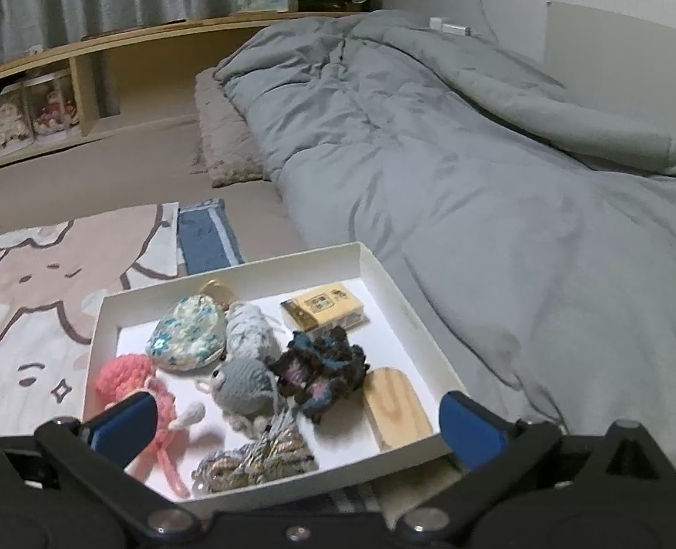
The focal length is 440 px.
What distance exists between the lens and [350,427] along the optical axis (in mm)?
367

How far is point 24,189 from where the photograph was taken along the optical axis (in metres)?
0.86

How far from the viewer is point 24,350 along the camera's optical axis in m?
0.43

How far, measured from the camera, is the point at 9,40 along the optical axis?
1.02 m

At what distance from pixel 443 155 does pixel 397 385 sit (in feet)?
1.02

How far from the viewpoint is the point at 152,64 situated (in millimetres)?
1253

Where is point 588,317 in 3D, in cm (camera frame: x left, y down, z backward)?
(-19.3, 3.2, -29.4)

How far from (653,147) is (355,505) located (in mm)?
563

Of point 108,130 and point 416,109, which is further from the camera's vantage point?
point 108,130

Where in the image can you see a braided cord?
[254, 460]

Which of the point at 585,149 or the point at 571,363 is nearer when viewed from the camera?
the point at 571,363

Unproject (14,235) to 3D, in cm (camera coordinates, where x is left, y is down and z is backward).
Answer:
(59.9, -7.9, -64.8)

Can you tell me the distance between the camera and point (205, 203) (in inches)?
30.54

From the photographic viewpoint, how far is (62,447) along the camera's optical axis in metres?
0.07

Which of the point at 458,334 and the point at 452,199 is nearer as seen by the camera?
the point at 458,334

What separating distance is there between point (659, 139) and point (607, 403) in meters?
0.42

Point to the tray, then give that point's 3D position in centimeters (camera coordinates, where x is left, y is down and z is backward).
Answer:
(416,338), at (-7.6, 6.1, -41.5)

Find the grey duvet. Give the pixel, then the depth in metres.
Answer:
[497,208], 0.421 metres

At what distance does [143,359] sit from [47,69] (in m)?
1.13

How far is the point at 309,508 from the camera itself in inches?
12.15
